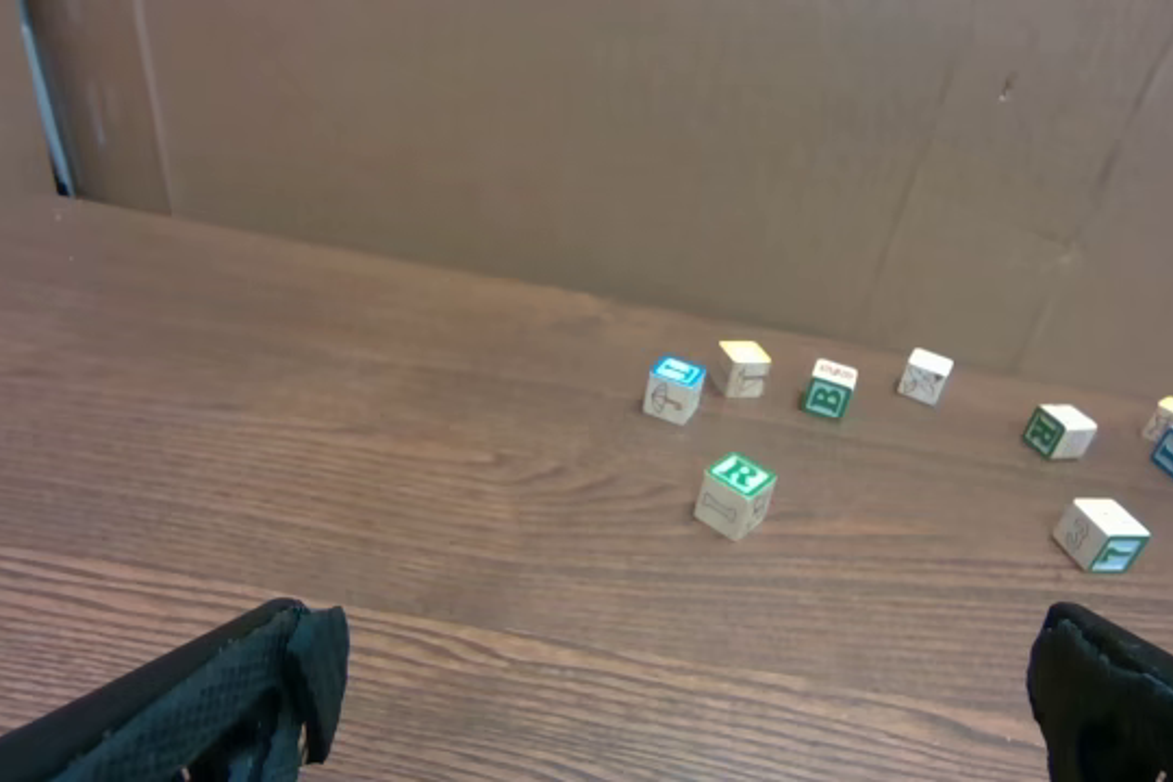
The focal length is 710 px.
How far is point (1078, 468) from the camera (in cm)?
50.2
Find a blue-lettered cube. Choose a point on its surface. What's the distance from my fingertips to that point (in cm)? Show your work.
Where the fingertips would meet: at (652, 644), depth ≈ 9.5 cm
Blue-lettered cube: at (674, 376), depth ≈ 45.0 cm
Ahead = object depth - fingertip depth = 45.0 - 9.5 = 35.5 cm
Right of the fingertips ≈ 1.0 cm
Down from the fingertips ≈ -4.5 cm
Straight-line distance = √(ahead² + right² + down²) = √(35.5² + 1.0² + (-4.5)²) = 35.8 cm
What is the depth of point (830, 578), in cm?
36.1
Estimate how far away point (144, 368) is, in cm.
41.2
